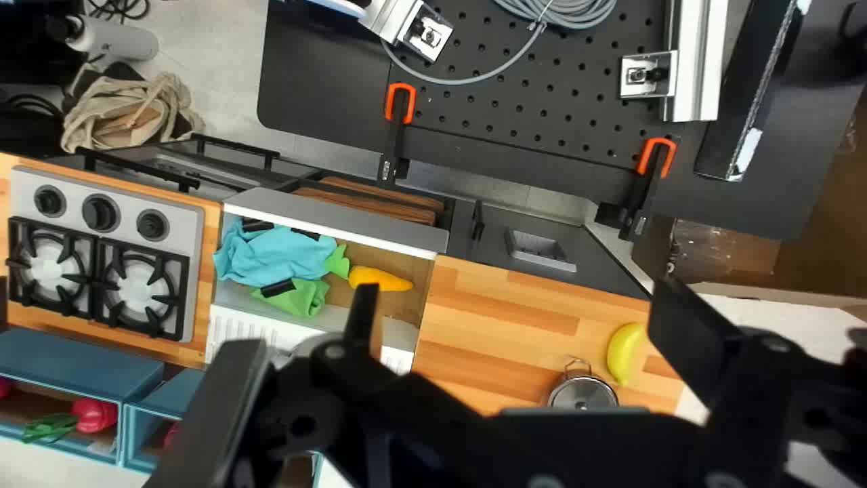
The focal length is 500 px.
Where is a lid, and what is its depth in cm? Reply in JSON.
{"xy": [585, 394], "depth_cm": 73.7}
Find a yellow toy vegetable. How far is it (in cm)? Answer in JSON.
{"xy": [393, 283], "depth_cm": 80.7}
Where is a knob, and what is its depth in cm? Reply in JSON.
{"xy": [100, 214], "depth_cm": 74.5}
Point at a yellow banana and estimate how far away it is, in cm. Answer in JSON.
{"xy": [630, 334], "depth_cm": 70.8}
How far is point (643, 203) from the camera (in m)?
0.528
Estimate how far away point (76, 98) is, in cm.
130.1
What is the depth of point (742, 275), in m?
1.196
